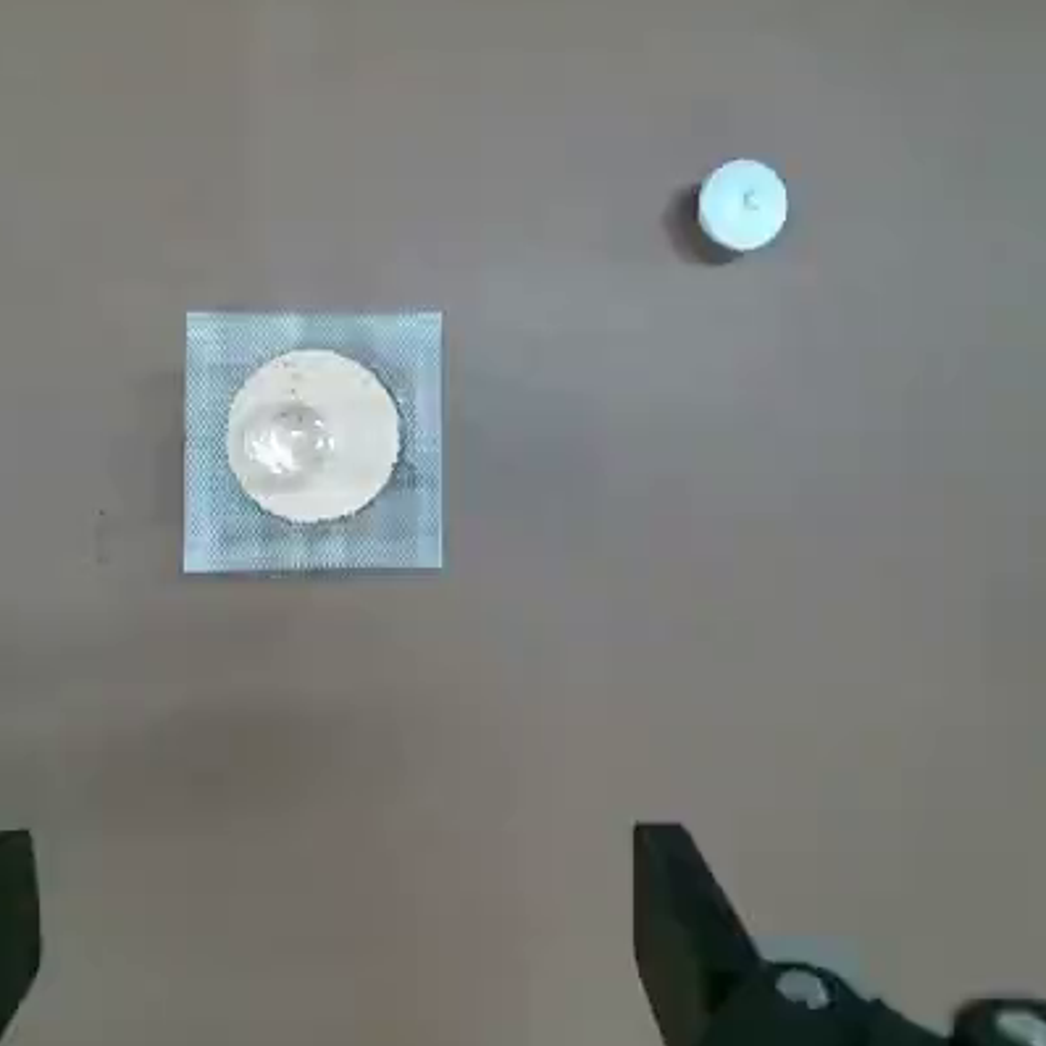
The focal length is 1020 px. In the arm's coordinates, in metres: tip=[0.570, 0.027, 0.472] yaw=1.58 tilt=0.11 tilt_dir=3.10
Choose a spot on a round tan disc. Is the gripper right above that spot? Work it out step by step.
Round tan disc: pixel (311, 419)
Where the gripper would land: (385, 565)
Offset right in the image: about -0.032 m
Offset up in the image: about 0.082 m
Image right, in the arm's axes = (cos(yaw), sin(yaw)) = (cos(1.58), sin(1.58)) = (-0.009, 1.000)
Image up, in the arm's axes = (-sin(yaw), cos(yaw)) = (-1.000, -0.009)
Move = offset right * image right + offset up * image up = -0.032 * (-0.009, 1.000) + 0.082 * (-1.000, -0.009) = (-0.082, -0.033) m
Target = tip + move = (0.570, 0.027) + (-0.082, -0.033) = (0.488, -0.006) m
Distance to move = sqrt((-0.082)^2 + (-0.033)^2) = 0.088 m
Lined up (within 0.02 m)? 0.088 >= 0.02, so no
